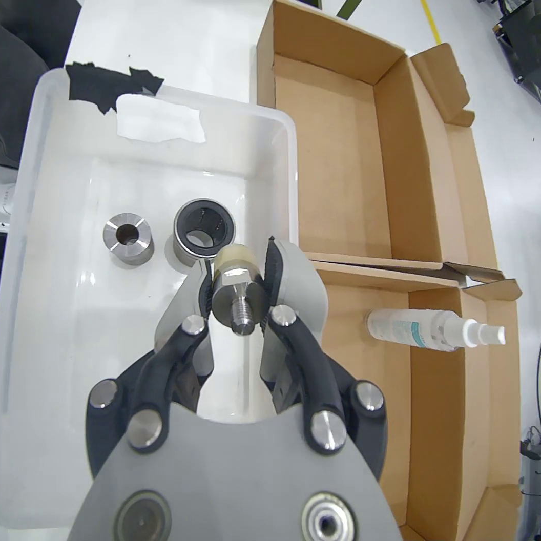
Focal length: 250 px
Estimate the physical length of the white label from the picture. 72 mm
In this picture, how far from the camera is the steel bushing? 216 mm
Is the black bearing or is the bolt the farther one from the camera? the black bearing
Depth estimate for the white label, please. 208 mm
